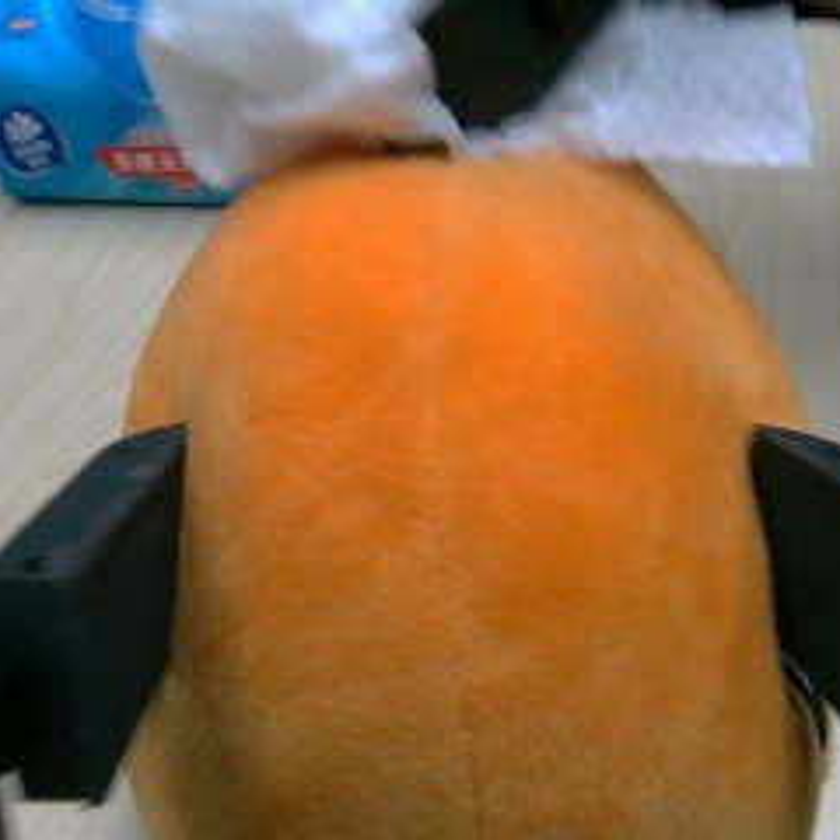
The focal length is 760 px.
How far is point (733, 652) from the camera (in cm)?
7.3
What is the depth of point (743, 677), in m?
0.073
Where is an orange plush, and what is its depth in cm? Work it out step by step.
Position in the image: (460, 362)
Edges: (187, 497), (754, 497)
Apparent size = 754 - 187 = 567 px
True size ~ 6.2 cm
Distance from the camera = focal length * true size / apparent size = 760 * 6.2 / 567 = 8.3 cm
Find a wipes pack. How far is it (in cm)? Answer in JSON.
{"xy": [64, 131], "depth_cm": 30.0}
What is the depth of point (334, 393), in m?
0.077
